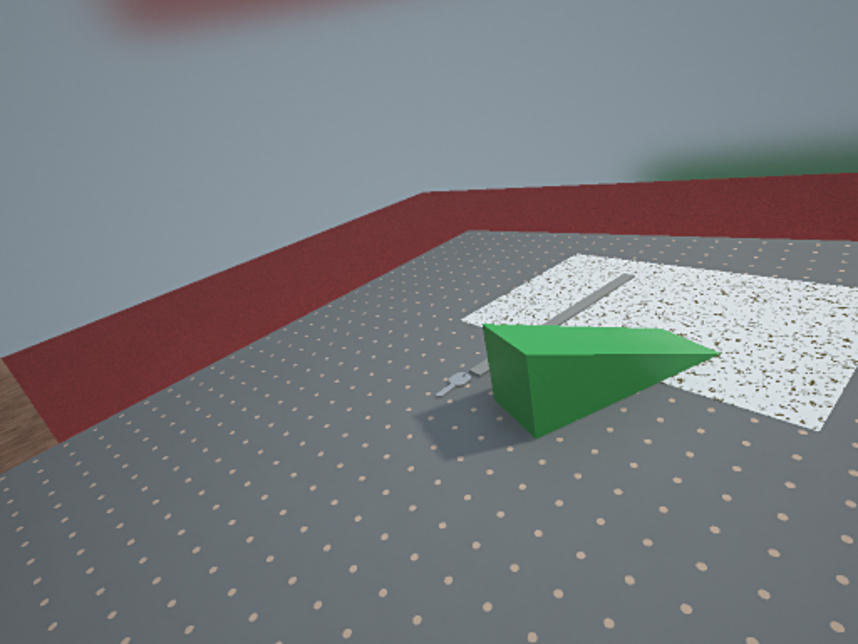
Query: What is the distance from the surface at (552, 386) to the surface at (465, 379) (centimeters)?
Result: 12.3 cm.
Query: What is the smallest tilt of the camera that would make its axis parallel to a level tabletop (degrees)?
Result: 25°.
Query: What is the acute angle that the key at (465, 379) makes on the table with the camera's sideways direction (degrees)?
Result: 44°.
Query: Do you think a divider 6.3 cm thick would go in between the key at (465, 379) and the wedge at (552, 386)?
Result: No.
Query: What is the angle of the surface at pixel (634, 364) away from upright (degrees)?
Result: 0°.
